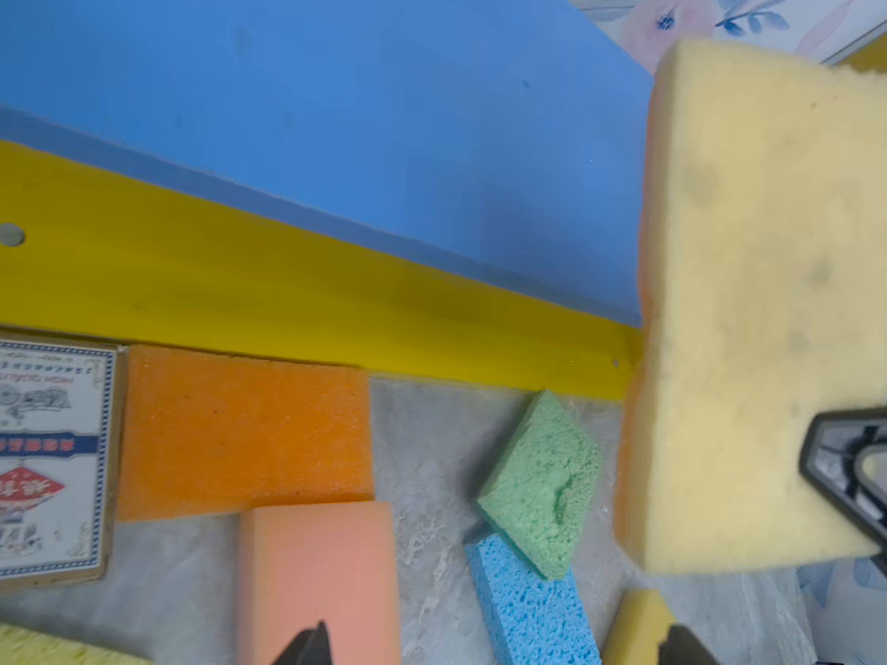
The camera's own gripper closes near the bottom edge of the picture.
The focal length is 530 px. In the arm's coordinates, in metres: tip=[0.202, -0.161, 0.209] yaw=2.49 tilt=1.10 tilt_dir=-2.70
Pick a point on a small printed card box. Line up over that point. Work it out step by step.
Small printed card box: pixel (5, 463)
Going straight down, the gripper lands at: (177, 642)
Gap right in the image ~ -0.074 m
Gap up in the image ~ 0.056 m
Image right, in the arm's axes = (cos(yaw), sin(yaw)) = (cos(2.49), sin(2.49)) = (-0.795, 0.606)
Image up, in the arm's axes = (-sin(yaw), cos(yaw)) = (-0.606, -0.795)
Move = gap right * image right + gap up * image up = -0.074 * (-0.795, 0.606) + 0.056 * (-0.606, -0.795) = (0.025, -0.089) m
New position = tip + move = (0.202, -0.161) + (0.025, -0.089) = (0.227, -0.250) m
Distance to move = sqrt(0.025**2 + (-0.089)**2) = 0.092 m
Lined up before moving (within 0.02 m)? 0.092 >= 0.02, so no
